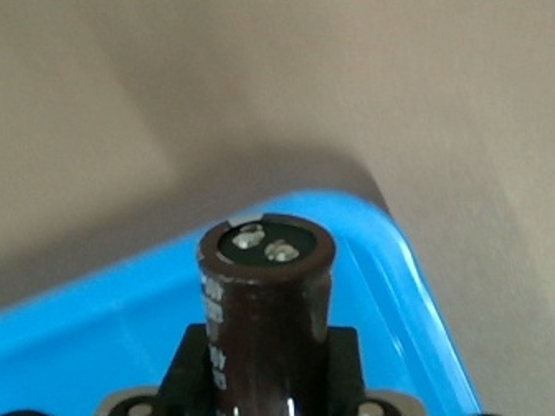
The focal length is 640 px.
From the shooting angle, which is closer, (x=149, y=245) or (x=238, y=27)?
(x=238, y=27)

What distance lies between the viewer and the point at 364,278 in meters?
0.268

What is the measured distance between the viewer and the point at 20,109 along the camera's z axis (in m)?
0.257

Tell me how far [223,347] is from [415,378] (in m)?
0.167

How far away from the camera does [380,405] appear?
0.404ft

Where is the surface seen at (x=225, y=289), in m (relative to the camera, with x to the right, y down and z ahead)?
(-0.010, 0.016, 0.128)

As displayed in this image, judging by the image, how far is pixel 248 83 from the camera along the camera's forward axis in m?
0.246

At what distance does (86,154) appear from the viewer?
0.261 meters

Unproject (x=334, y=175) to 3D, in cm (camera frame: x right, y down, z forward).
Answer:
(2.3, -1.3, 25.7)

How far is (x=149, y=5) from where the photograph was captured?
238mm

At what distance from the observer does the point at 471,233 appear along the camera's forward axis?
0.855ft

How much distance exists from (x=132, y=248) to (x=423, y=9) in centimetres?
15.3

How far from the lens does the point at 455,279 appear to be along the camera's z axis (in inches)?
10.57

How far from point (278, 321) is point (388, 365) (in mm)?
167

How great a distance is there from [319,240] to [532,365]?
18.6 cm

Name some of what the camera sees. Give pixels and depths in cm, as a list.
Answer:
- capacitor [266,357]: 13.2 cm

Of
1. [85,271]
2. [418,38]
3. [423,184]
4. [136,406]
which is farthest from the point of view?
[85,271]

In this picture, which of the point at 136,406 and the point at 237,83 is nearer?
the point at 136,406
